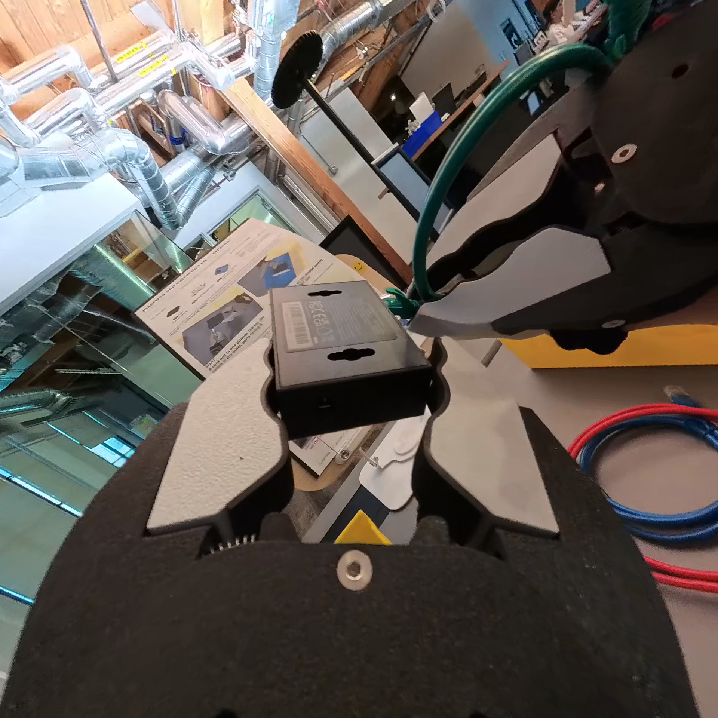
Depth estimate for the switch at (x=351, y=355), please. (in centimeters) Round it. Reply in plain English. In this image, the depth of the switch at (x=351, y=355) is roughly 11 centimeters.
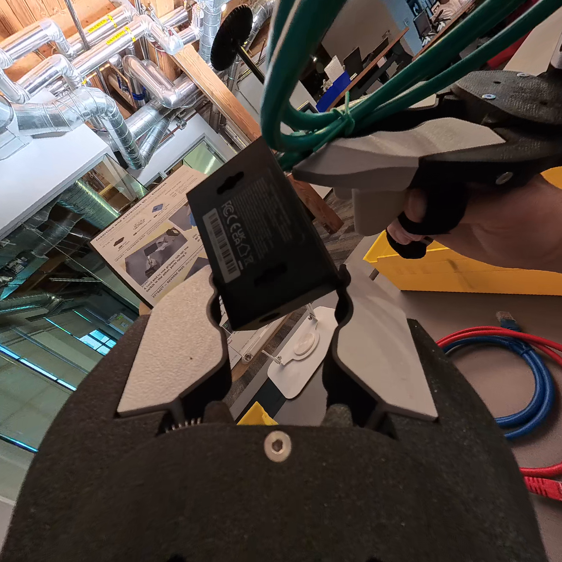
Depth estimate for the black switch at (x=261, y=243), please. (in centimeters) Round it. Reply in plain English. In this image, the depth of the black switch at (x=261, y=243) is roughly 11 centimeters.
